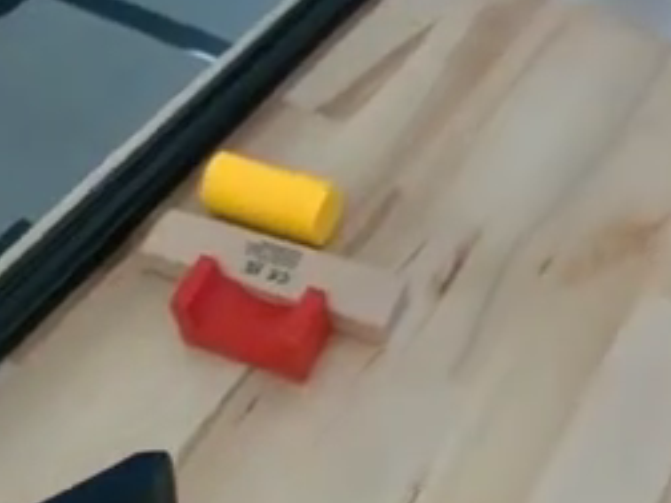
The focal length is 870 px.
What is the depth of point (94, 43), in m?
1.881
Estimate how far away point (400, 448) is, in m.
0.351
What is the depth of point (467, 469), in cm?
34.4
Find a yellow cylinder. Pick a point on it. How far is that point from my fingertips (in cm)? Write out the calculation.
Where the fingertips would meet: at (458, 490), depth ≈ 11.0 cm
Yellow cylinder: at (267, 198), depth ≈ 40.3 cm
Forward = object depth - fingertip depth = 40.3 - 11.0 = 29.3 cm
Right of the fingertips ≈ -6.2 cm
Down from the fingertips ≈ -8.5 cm
Straight-line distance = sqrt(forward^2 + right^2 + down^2) = sqrt(29.3^2 + (-6.2)^2 + (-8.5)^2) = 31.1 cm
